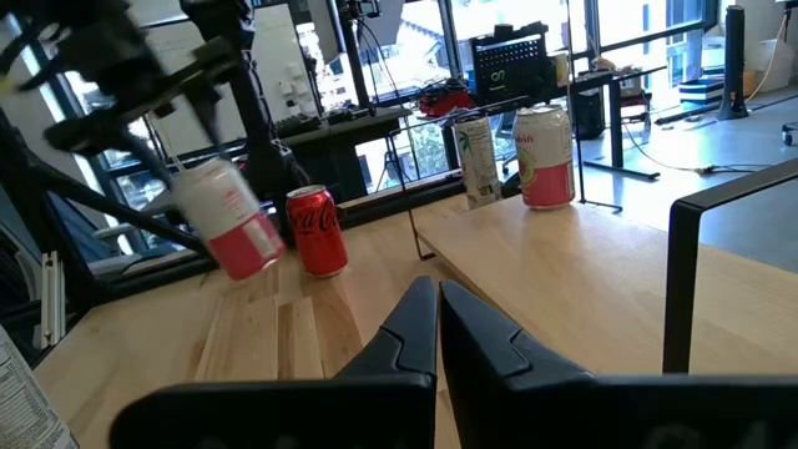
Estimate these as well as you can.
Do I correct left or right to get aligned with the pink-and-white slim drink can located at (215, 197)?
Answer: left
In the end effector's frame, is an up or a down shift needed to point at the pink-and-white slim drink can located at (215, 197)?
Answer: down
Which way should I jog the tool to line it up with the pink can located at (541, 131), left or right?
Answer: right
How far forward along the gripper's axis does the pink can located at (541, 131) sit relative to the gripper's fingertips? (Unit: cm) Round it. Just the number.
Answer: 38
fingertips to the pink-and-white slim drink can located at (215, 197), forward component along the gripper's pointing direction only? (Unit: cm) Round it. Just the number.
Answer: 27
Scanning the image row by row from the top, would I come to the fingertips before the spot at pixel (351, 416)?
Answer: yes
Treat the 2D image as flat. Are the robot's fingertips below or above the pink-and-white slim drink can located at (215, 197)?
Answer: below
